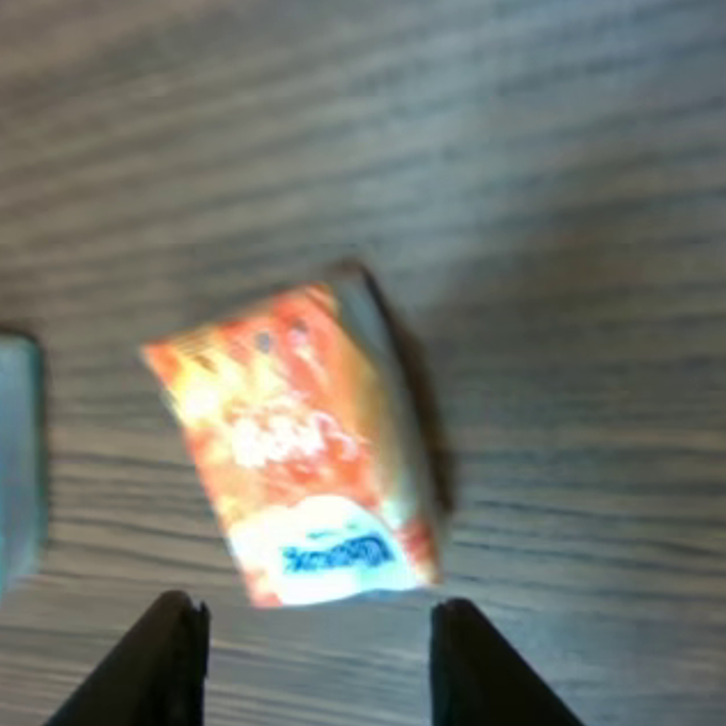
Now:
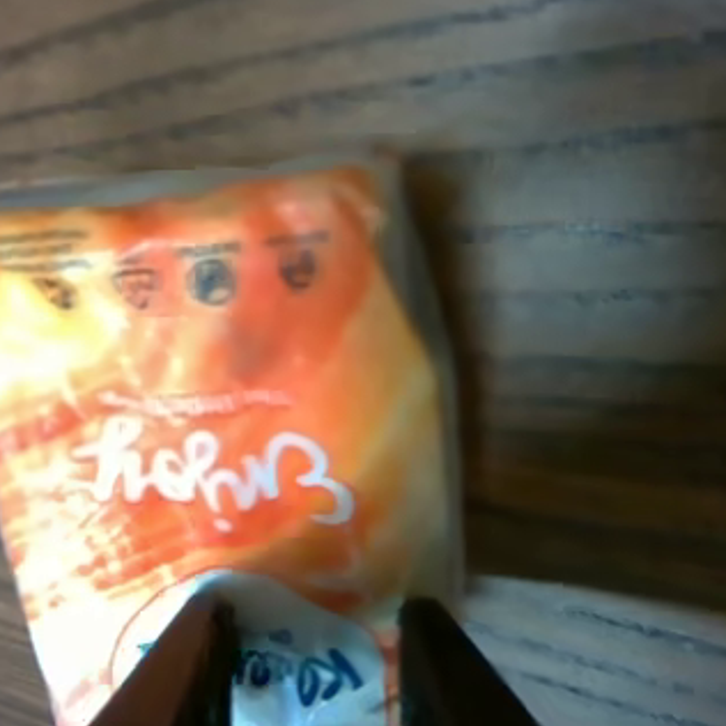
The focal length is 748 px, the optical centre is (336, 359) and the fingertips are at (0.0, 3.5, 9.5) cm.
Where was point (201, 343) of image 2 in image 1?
[267, 373]
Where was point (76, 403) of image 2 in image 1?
[223, 416]
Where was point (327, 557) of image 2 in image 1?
[352, 477]
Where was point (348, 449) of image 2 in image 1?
[344, 415]
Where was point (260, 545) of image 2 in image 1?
[320, 476]
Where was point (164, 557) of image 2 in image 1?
[278, 490]
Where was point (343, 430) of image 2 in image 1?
[340, 406]
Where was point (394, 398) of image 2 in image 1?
[357, 386]
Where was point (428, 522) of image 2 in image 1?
[395, 451]
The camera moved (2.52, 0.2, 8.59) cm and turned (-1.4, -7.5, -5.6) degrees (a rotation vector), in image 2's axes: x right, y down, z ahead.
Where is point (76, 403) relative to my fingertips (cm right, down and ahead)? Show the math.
Same point in image 1: (223, 416)
Lens distortion: small
Without the rotation = (223, 416) rotated by (1.4, 7.5, 5.6) degrees = (318, 391)
Parallax in x = 318 - 76 = 242 px
Pixels from centre = 318 - 336 = -18 px
Depth = (focal length * move right - pixels from centre * move ahead) / parallax = (748 * 2.52 - (-18) * 8.59) / 242 = (1884.96 - (-154.62)) / 242 = 2039.58 / 242 = 8.4 cm
Right of the camera = (x - centre x) * depth / focal length = (76 - 336) * 8.4 / 748 = -2.9 cm
Down from the camera = (y - centre y) * depth / focal length = (403 - 359) * 8.4 / 748 = 0.5 cm
From the fingertips = (right, down, depth) - fingertips = (-2.9, 0.5, 8.4) - (0.0, 3.5, 9.5) = (-2.9, -3.0, -1.1) cm
Would the fingertips close on that exact spot? no
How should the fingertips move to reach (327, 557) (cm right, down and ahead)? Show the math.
Same point in image 1: (352, 477)
Lens distortion: small
Without the rotation = (352, 477) rotated by (1.4, 7.5, 5.6) degrees = (440, 465)
Parallax in x = 440 - 327 = 113 px
Pixels from centre = 440 - 336 = 104 px
Depth = (focal length * move right - pixels from centre * move ahead) / parallax = (748 * 2.52 - 104 * 8.59) / 113 = (1884.96 - 893.36) / 113 = 991.6 / 113 = 8.8 cm
Right of the camera = (x - centre x) * depth / focal length = (327 - 336) * 8.8 / 748 = -0.1 cm
Down from the camera = (y - centre y) * depth / focal length = (557 - 359) * 8.8 / 748 = 2.3 cm
From the fingertips = (right, down, depth) - fingertips = (-0.1, 2.3, 8.8) - (0.0, 3.5, 9.5) = (-0.1, -1.2, -0.7) cm
Would the fingertips close on that exact spot? maybe
